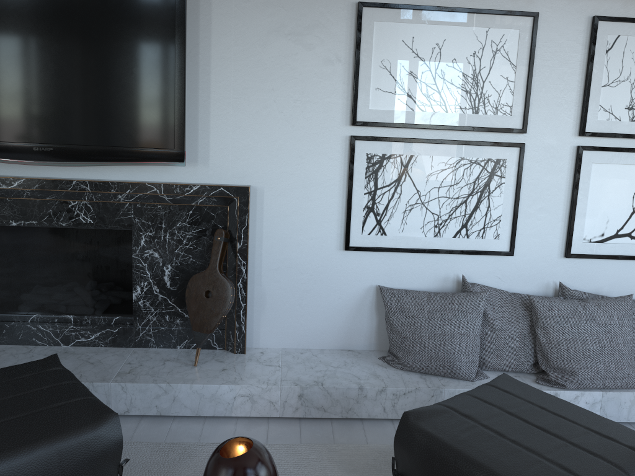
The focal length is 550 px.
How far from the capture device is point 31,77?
2226 millimetres

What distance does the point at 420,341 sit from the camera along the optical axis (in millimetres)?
2372

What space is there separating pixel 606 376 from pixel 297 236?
4.70 feet

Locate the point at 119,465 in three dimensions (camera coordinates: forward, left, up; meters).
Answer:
(1.55, 0.56, -0.71)

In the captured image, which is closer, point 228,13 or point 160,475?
point 160,475

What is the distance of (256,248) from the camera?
8.23ft

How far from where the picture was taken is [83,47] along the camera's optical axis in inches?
87.3

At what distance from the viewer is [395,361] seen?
7.98 ft

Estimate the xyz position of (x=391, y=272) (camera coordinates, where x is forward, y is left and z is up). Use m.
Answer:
(2.56, -0.34, -0.26)

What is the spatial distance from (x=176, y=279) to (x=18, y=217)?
0.73m

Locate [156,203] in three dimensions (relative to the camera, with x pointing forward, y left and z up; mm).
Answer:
(2410, 706, 54)

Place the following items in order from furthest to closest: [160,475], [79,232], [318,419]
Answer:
[79,232], [318,419], [160,475]

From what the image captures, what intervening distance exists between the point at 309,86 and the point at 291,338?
45.7 inches

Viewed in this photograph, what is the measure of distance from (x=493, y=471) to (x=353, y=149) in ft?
4.76

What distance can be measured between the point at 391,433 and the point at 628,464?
0.95 metres

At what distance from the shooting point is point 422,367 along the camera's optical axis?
2.36m

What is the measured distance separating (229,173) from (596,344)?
1.73 metres

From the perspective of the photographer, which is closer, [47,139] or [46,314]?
[47,139]

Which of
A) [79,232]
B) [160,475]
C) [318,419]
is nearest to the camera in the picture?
[160,475]

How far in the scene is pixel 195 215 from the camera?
2.43 metres

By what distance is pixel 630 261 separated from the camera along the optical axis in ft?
8.57

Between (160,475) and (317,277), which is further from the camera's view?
(317,277)

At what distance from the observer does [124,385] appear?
2.17 meters
